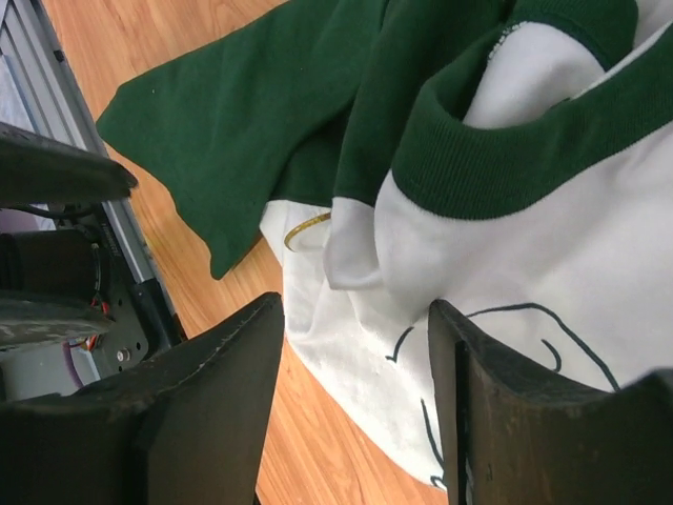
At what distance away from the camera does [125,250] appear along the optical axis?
0.37 meters

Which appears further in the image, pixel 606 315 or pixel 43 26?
pixel 43 26

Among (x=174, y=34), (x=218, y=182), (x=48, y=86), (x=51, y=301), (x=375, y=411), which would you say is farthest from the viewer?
(x=48, y=86)

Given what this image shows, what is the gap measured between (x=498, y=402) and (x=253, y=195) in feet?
0.65

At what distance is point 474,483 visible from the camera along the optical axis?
7.2 cm

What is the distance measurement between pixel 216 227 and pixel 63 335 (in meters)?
0.16

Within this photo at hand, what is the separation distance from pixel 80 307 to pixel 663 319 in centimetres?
17.0

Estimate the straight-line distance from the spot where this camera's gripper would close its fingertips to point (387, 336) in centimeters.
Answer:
4.3

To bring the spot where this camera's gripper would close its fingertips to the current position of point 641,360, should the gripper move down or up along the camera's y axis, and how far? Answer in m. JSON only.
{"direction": "down", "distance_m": 0.019}

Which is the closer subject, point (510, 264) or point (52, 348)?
point (510, 264)

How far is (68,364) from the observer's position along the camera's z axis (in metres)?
0.44

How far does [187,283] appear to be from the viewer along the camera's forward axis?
1.067ft

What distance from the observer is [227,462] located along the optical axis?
3.59 inches

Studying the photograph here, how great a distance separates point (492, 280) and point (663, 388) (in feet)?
0.43

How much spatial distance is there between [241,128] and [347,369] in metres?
0.14

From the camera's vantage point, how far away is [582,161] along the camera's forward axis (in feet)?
0.41

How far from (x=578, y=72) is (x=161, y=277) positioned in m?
0.32

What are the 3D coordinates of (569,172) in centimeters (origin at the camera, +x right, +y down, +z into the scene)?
(6.7, -2.3, 12.4)

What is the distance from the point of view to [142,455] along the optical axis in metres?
0.06

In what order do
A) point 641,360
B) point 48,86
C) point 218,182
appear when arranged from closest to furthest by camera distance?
1. point 641,360
2. point 218,182
3. point 48,86

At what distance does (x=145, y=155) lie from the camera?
0.996 feet

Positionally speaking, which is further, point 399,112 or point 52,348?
point 52,348

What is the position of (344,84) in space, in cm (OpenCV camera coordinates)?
(0.4, -7.6, 20.3)

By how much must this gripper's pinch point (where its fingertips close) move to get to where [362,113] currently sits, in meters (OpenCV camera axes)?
(0.003, -0.065, 0.006)

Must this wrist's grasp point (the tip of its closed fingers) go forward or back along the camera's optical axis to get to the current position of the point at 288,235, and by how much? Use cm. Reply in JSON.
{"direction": "forward", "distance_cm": 7.8}

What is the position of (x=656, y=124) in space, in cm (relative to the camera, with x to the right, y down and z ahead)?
(9.2, -3.7, 12.1)

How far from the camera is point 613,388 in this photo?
147mm
